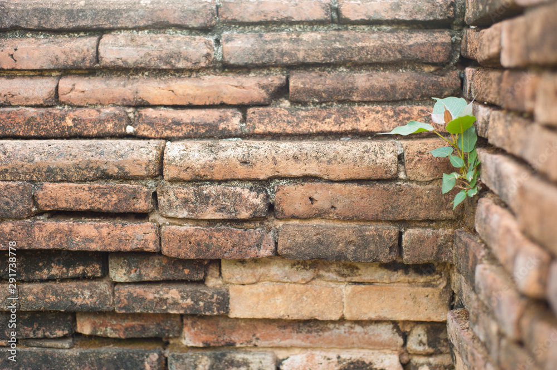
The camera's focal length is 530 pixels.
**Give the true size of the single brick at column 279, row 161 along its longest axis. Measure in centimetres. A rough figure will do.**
30

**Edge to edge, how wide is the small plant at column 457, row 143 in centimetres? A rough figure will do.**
12

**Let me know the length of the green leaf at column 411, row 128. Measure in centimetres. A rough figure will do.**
7

